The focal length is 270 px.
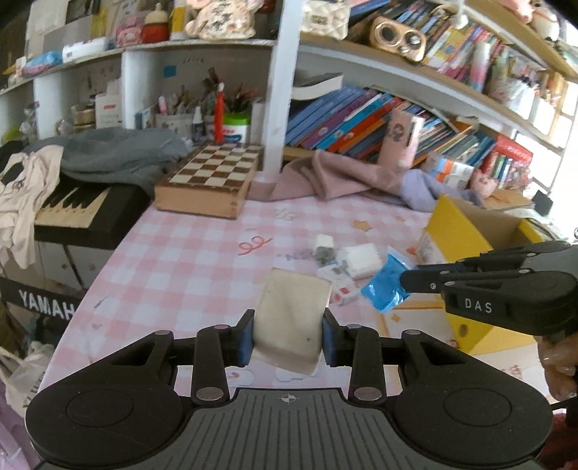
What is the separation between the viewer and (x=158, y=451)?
0.125ft

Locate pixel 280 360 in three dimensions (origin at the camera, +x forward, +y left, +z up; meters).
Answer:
(0.125, 0.005, -0.054)

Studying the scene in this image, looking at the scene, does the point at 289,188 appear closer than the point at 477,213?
No

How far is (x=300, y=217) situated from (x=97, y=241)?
0.35 m

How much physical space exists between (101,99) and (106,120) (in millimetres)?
73

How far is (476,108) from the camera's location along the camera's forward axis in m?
0.69

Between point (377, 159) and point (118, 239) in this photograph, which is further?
point (377, 159)

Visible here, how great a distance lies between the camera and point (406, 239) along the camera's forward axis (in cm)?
47.0

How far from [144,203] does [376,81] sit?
0.74 meters

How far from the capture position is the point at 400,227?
19.85 inches

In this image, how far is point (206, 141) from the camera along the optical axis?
61.4 cm

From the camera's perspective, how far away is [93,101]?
2.083 ft

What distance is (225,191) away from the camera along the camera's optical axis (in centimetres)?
40.8

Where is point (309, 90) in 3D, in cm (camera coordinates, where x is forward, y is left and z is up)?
(53.3, -4.2, 35.9)

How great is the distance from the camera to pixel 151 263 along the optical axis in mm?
330

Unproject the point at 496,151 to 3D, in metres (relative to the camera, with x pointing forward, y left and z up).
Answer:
(0.645, -0.670, 0.321)

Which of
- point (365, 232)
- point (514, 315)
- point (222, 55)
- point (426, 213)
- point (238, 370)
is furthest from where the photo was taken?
point (222, 55)

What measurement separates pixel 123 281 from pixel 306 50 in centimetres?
65.0

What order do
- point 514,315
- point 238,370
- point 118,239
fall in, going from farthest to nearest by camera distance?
1. point 118,239
2. point 238,370
3. point 514,315

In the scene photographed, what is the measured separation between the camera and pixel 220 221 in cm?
42.7

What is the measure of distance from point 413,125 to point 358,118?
14.4cm

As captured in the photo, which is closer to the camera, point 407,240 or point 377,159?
point 407,240

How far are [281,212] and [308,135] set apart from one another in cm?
28.5
